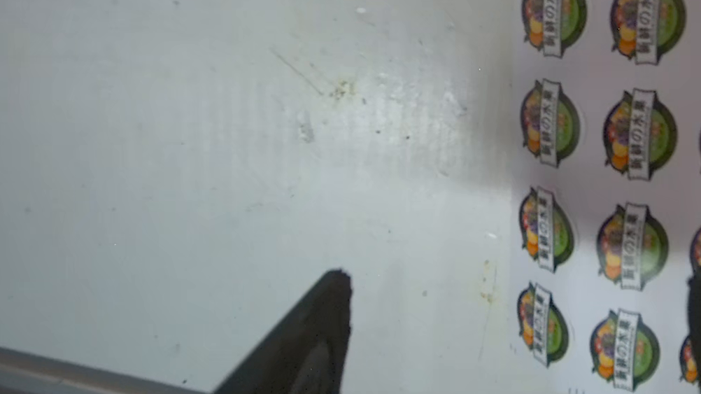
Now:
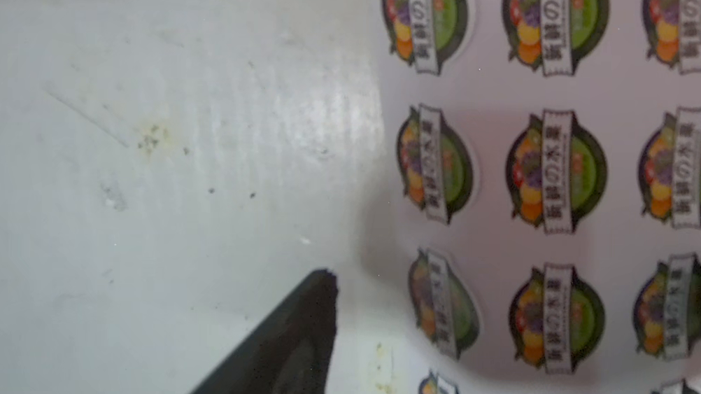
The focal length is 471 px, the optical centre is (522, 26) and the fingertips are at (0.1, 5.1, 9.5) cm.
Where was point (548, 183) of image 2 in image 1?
[633, 142]
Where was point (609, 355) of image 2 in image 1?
[669, 279]
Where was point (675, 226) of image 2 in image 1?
out of view
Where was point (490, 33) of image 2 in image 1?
[600, 31]
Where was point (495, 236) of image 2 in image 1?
[591, 178]
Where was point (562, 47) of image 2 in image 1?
[650, 44]
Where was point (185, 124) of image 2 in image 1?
[366, 81]
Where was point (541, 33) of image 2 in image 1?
[636, 33]
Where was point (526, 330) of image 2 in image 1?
[608, 252]
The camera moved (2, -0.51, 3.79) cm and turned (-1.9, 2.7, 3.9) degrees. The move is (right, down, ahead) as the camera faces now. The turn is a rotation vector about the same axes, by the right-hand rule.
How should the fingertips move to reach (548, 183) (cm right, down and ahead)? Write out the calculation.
Same point in image 1: (633, 142)
Lens distortion: small
Without the rotation = (633, 142) rotated by (1.9, -2.7, -3.9) degrees = (616, 118)
Parallax in x = 616 - 548 = 68 px
Pixels from centre = 616 - 522 = 94 px
Depth = (focal length × move right - pixels from centre × move ahead) / parallax = (471 × 2 - 94 × 3.79) / 68 = (942 - 356.26) / 68 = 585.74 / 68 = 8.6 cm
Right of the camera ≈ 0.5 cm
Down from the camera ≈ 2.7 cm
Offset = (right, down, depth) - fingertips = (0.5, 2.7, 8.6) - (0.1, 5.1, 9.5) = (0.4, -2.4, -0.9) cm
Between the fingers? no
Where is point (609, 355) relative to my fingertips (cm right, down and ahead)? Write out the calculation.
Same point in image 1: (669, 279)
Lens distortion: small
Without the rotation = (669, 279) rotated by (1.9, -2.7, -3.9) degrees = (659, 246)
Parallax in y = 246 - 355 = -109 px
Pixels from centre = 246 - 26 = 220 px
Depth = (focal length × move down - pixels from centre × move ahead) / parallax = (471 × (-0.51) - 220 × 3.79) / (-109) = (-240.21 - 833.8) / (-109) = -1074.01 / (-109) = 9.9 cm
Right of the camera ≈ 1.8 cm
Down from the camera ≈ 6.5 cm
Offset = (right, down, depth) - fingertips = (1.8, 6.5, 9.9) - (0.1, 5.1, 9.5) = (1.7, 1.4, 0.4) cm
Between the fingers? maybe
